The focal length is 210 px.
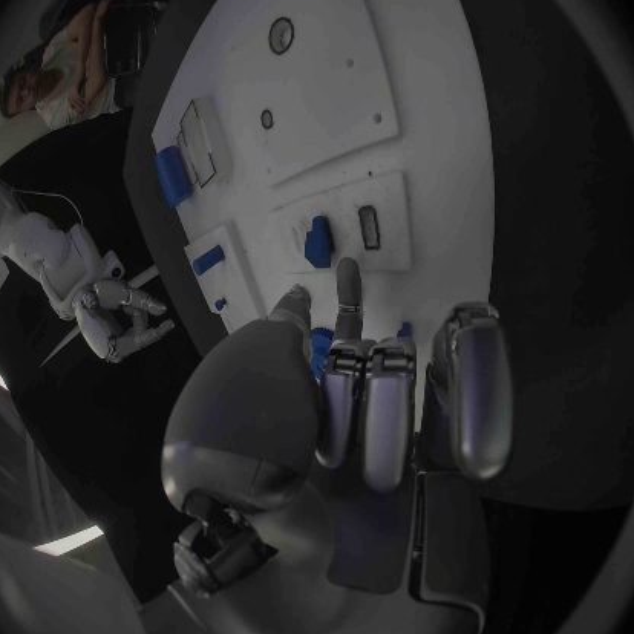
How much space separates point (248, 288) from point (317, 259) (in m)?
0.124

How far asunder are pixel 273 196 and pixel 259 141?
0.132 ft

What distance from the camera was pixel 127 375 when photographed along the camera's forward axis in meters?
0.728

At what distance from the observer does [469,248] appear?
0.104m

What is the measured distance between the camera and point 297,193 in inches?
5.97

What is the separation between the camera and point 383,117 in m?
0.089

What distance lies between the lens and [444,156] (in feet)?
0.293

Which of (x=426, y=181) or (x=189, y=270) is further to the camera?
(x=189, y=270)

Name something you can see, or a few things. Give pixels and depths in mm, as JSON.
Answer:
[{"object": "short peg", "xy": [317, 241], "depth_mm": 133}]

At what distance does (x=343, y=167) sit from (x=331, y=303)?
0.311ft

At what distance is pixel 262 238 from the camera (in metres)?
0.196

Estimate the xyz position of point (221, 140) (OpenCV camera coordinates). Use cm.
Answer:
(-9.0, -13.6, 15.6)

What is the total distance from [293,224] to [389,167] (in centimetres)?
8.2

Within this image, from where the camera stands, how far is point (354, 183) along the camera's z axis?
118mm

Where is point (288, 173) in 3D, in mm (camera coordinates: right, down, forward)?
(-20, -85, 138)

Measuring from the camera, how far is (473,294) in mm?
114

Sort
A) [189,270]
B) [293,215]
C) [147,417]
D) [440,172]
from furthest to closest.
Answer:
[147,417]
[189,270]
[293,215]
[440,172]

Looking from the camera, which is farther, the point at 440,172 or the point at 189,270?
the point at 189,270
